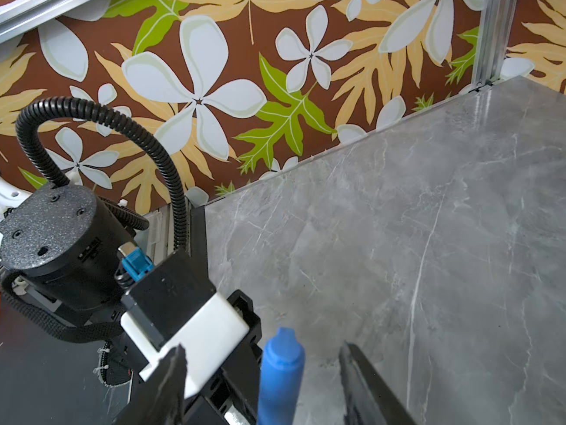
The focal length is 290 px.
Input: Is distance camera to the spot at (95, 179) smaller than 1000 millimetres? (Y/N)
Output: Y.
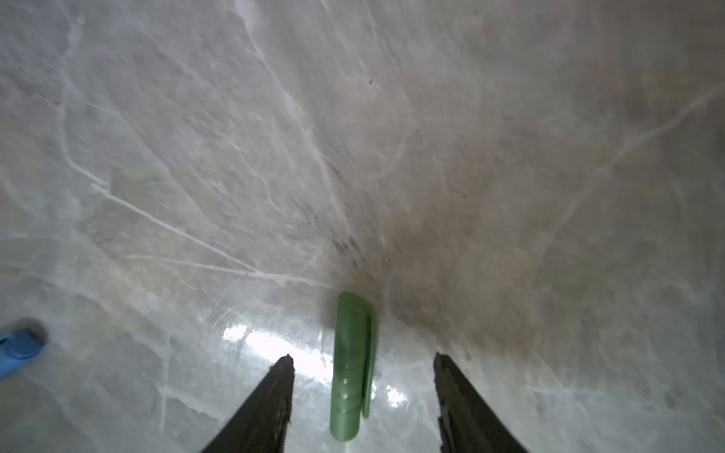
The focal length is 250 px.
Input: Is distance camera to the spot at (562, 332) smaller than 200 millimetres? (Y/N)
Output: Y.
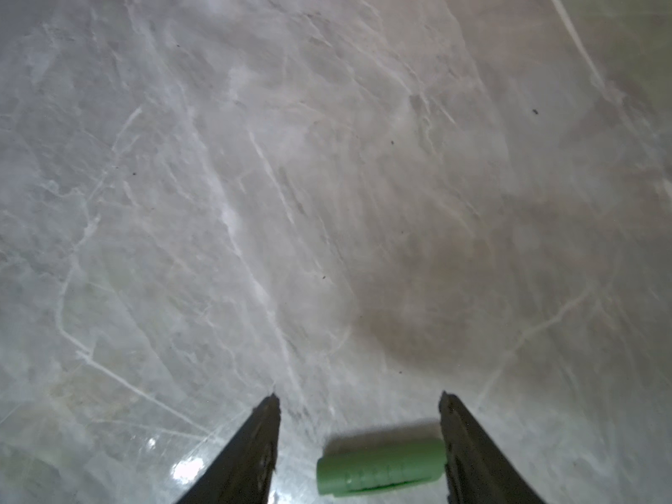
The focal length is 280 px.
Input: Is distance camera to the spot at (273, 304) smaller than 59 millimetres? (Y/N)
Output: N.
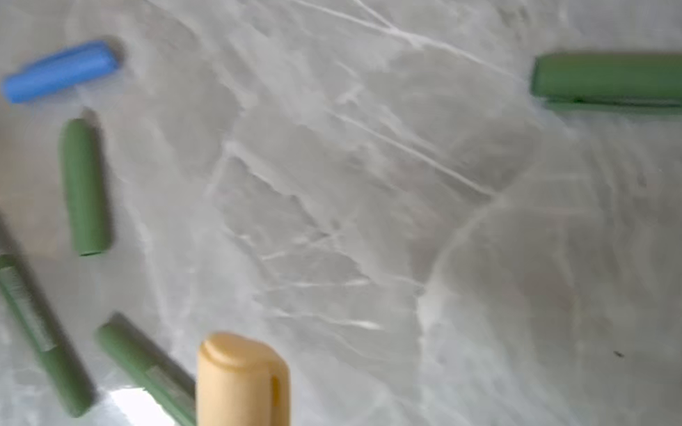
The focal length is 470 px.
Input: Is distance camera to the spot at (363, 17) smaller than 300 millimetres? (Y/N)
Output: Y.
